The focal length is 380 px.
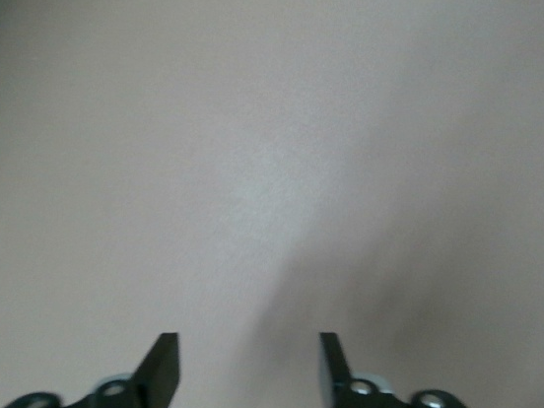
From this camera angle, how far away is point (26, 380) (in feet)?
1.00

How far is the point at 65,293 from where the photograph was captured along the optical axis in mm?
304

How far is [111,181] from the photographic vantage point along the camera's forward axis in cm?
30.4

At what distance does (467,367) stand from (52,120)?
1.217 ft

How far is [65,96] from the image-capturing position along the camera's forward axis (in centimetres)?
31.3

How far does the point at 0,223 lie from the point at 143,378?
26.9cm

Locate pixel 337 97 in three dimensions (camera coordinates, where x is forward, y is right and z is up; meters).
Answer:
(0.287, 0.049, 0.080)

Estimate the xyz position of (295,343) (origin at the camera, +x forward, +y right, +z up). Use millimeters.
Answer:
(281, 17, -103)

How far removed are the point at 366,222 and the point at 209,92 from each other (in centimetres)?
15.6

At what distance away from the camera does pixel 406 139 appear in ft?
0.92

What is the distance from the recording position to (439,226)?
27.4 cm

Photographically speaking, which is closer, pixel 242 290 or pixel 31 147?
pixel 242 290

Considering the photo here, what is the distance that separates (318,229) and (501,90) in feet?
0.54

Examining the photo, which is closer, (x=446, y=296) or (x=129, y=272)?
(x=446, y=296)

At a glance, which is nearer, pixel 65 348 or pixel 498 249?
pixel 498 249

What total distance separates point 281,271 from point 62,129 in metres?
0.21

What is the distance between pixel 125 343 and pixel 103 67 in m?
0.22

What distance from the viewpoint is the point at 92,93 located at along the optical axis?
12.20 inches

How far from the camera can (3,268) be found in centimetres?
31.2

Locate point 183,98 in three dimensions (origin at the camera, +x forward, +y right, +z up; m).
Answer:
(0.301, -0.069, 0.083)

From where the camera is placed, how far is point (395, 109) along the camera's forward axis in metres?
0.28
